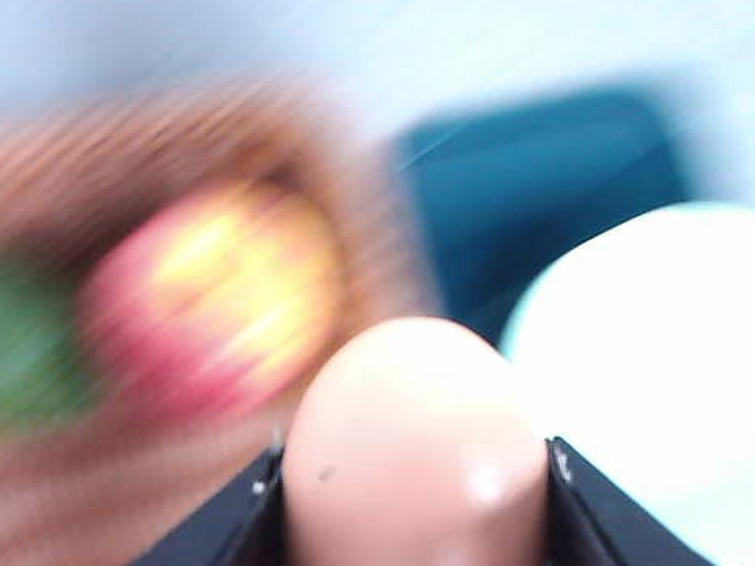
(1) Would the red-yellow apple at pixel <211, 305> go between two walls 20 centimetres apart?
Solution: yes
